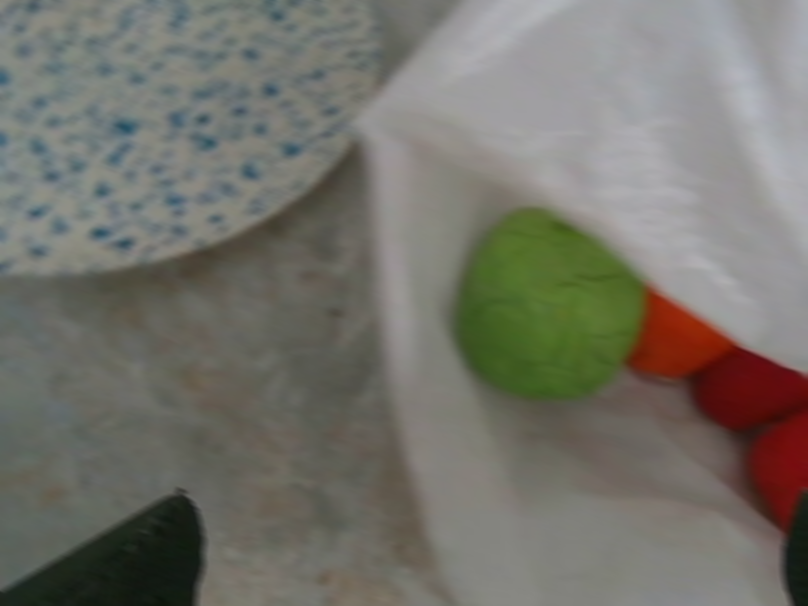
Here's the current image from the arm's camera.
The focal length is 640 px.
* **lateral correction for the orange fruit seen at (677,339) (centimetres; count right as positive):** 7.4
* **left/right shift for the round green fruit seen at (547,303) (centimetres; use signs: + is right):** 1.8
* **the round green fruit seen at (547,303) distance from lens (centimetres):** 20.7
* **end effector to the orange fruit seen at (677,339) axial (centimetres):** 14.8
